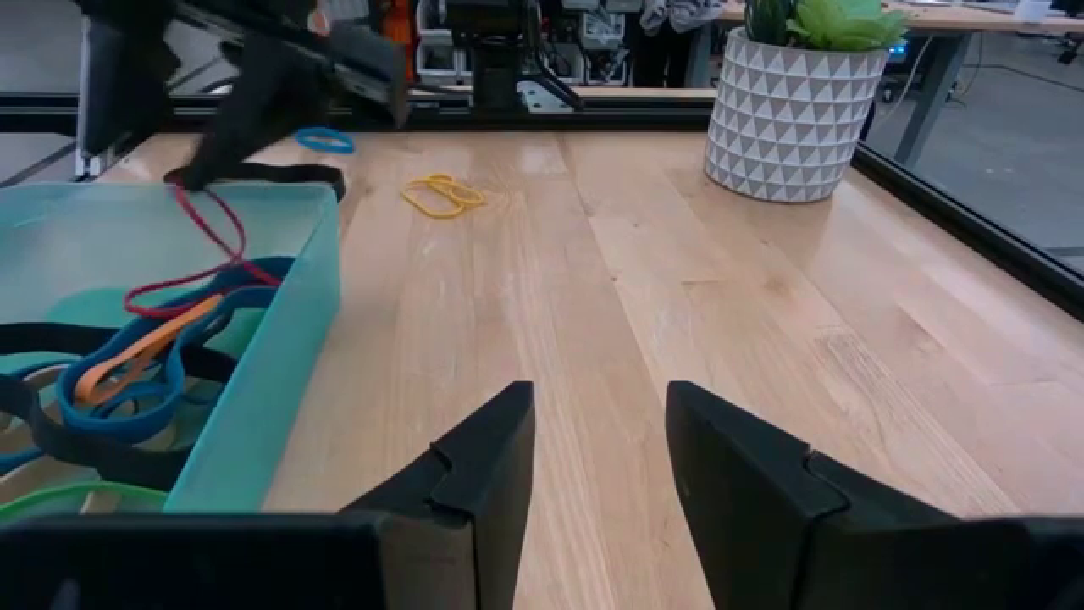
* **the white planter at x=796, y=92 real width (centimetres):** 12.2
